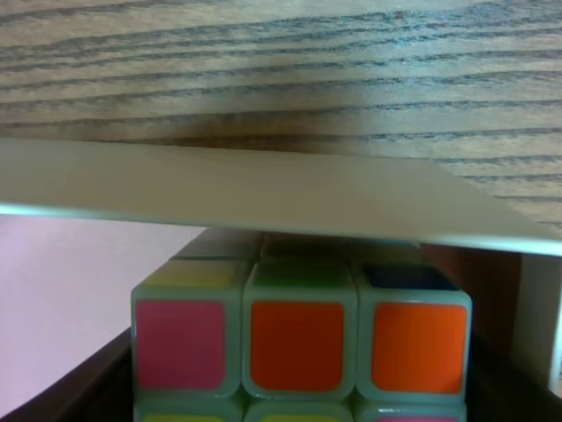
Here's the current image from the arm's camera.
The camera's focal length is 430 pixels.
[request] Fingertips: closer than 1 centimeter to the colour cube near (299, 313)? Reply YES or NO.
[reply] NO
